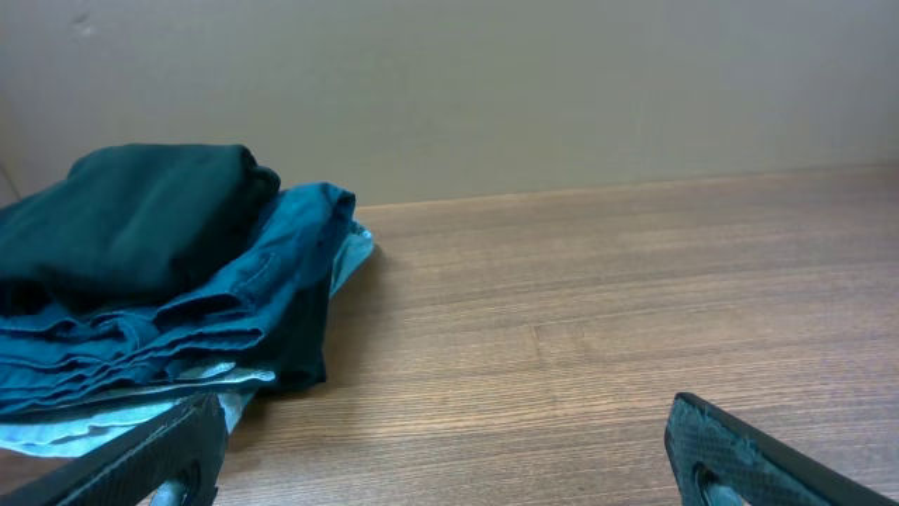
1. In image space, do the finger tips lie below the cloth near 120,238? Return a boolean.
true
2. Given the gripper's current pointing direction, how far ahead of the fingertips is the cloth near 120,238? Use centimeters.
~18.0 centimeters
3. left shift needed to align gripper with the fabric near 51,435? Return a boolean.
true
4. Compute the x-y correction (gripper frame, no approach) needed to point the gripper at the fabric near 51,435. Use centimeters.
left 24.1 centimeters; down 14.6 centimeters
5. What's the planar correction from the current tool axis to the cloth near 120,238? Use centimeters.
left 20.1 centimeters; down 4.0 centimeters
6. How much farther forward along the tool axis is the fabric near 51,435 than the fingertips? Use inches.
~4.9 inches
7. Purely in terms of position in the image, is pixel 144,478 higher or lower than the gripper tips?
lower
